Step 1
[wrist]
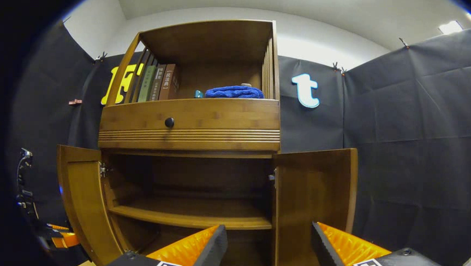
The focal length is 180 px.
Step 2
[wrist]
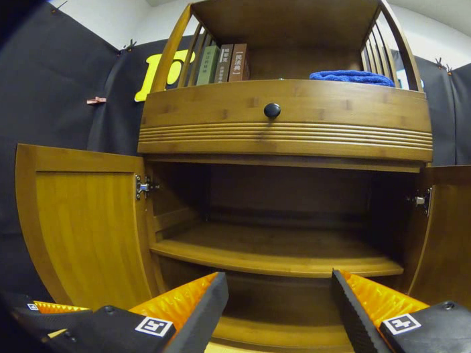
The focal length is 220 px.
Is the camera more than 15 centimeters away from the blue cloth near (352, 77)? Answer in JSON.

{"estimate": true}

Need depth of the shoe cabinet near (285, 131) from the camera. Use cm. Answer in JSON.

{"estimate_cm": 32.5}

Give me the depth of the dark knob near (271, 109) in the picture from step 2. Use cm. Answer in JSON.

{"estimate_cm": 31.8}

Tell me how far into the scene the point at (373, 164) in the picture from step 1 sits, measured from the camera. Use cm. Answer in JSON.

{"estimate_cm": 79.0}

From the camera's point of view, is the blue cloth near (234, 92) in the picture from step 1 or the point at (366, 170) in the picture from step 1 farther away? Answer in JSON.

{"estimate": "point at (366, 170) in the picture from step 1"}

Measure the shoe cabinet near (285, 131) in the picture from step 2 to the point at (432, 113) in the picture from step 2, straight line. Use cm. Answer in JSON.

{"estimate_cm": 106.4}

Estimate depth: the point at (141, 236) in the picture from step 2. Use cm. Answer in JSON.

{"estimate_cm": 41.3}

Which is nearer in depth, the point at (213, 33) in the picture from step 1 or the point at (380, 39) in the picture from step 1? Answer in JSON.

{"estimate": "point at (213, 33) in the picture from step 1"}

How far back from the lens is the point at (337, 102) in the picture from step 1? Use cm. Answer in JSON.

{"estimate_cm": 116.3}

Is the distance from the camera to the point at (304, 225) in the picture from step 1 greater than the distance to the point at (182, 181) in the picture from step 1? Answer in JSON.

{"estimate": false}

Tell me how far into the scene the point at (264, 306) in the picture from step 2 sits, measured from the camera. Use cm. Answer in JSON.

{"estimate_cm": 60.4}

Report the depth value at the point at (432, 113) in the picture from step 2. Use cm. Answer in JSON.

{"estimate_cm": 72.2}

